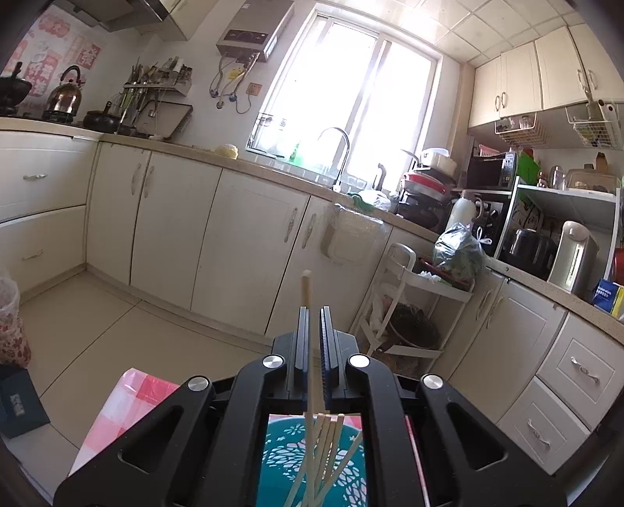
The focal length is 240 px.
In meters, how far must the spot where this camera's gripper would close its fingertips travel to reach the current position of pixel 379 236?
0.767

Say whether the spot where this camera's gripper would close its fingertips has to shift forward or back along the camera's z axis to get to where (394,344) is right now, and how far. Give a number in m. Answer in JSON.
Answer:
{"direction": "forward", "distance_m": 0.676}

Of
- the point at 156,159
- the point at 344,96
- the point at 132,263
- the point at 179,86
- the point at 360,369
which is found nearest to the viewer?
the point at 360,369

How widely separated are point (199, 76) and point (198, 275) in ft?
4.345

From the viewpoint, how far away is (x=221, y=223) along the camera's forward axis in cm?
91.8

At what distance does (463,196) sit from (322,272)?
0.827m

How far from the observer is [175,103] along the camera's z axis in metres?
1.185

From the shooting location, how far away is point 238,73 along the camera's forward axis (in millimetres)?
1180

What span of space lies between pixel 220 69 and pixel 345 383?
175.9 cm

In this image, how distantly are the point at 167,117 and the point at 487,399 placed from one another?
2.140 m

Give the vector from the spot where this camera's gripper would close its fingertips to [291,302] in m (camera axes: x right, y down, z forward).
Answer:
(-0.079, 0.175, 0.887)

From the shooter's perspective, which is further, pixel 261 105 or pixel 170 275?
pixel 261 105

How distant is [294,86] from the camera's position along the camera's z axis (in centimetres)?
134.0

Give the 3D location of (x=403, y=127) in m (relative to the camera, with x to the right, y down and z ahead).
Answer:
(0.670, -0.905, 1.461)

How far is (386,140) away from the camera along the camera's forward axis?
4.842 ft

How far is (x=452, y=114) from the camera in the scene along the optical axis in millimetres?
1353

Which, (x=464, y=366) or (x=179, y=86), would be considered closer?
(x=464, y=366)

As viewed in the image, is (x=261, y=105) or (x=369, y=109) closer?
(x=261, y=105)

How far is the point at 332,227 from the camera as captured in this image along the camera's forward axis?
33.84 inches

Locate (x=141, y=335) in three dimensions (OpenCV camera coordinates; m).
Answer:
(-0.723, 0.351, 0.799)

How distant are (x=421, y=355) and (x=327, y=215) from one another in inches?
27.11

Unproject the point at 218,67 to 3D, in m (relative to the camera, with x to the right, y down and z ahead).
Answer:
(-0.609, -1.234, 1.153)

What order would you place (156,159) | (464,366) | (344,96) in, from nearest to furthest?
(464,366)
(156,159)
(344,96)

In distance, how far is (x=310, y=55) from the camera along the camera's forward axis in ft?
4.210

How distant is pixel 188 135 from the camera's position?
1266 millimetres

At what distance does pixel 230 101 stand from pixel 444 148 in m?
1.491

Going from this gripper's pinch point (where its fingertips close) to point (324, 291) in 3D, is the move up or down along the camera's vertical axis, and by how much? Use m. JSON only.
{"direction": "down", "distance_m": 0.126}
